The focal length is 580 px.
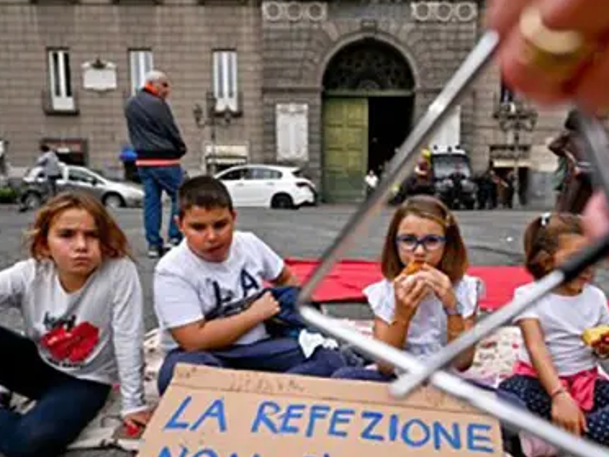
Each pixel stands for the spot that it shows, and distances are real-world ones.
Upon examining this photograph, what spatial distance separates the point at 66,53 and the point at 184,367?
50.4ft

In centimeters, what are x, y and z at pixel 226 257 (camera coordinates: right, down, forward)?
(-23, 9, 179)

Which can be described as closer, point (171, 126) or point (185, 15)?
point (171, 126)

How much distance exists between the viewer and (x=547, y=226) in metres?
1.48

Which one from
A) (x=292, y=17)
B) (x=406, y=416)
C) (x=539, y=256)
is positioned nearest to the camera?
(x=406, y=416)

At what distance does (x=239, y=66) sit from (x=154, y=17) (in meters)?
2.28

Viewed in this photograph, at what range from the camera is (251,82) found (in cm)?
1421

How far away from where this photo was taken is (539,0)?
313 mm

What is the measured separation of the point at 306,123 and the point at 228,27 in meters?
2.94

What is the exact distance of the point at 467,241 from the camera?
17.1 feet

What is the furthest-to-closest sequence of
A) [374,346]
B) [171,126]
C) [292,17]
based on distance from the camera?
[292,17] → [171,126] → [374,346]

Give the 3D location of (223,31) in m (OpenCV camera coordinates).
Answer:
(-1.85, -4.59, 14.31)

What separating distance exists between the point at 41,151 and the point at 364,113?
25.2 ft

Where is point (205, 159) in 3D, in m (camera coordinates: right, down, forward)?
(-2.29, -1.60, 14.27)

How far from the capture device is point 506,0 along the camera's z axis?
13.1 inches

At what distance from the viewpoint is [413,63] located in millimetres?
13558

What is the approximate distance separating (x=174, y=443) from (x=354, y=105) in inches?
545

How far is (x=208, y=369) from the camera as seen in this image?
43.2 inches

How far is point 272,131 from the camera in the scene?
46.2 feet

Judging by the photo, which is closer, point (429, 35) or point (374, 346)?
point (374, 346)

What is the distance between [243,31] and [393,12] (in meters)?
3.56

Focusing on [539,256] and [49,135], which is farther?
[49,135]

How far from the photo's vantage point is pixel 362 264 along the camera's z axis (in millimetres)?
3597
